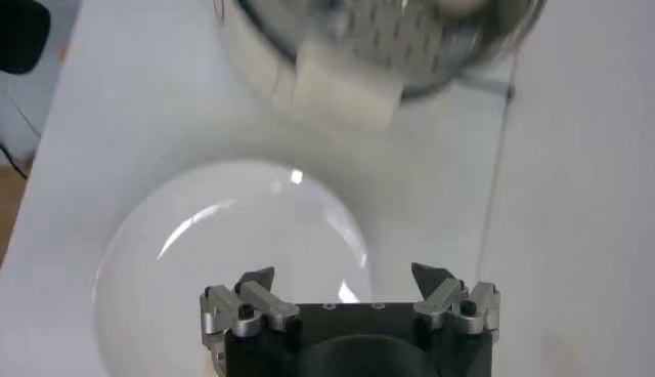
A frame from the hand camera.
Question: Which object has the greater depth, the spot at pixel (226, 283) or the spot at pixel (49, 99)? Answer in JSON.
Answer: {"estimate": "spot at pixel (49, 99)"}

Question: Along the viewing direction, how far away is the plate near (155, 296) (centimetres)? Answer in JSON.
Answer: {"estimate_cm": 36.8}

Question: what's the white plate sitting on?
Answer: a white tabletop

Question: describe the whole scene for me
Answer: A wrist camera looks down at a white table with a shiny white plate on it, partly behind the black and silver gripper. At the top is a blurry round metal container with a perforated surface inside and a pale block-like part on its near side. The floor and a dark object show at the left edge.

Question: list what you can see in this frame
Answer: A white plate, a round metal container with a perforated inside, a white table, the gripper, and a dark object and cable off to the left.

